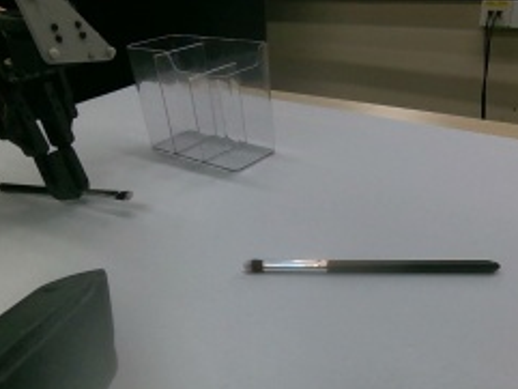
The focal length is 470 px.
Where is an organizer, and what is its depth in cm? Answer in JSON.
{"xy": [200, 74], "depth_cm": 38.3}
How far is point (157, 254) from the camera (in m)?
0.32
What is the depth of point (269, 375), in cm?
22.5
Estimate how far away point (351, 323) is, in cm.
25.1
